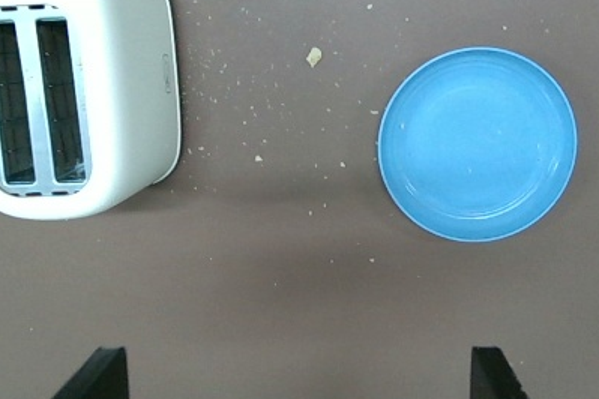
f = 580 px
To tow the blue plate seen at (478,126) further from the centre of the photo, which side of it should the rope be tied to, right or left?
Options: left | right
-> right
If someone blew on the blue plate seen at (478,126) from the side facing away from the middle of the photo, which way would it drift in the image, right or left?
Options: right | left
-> left
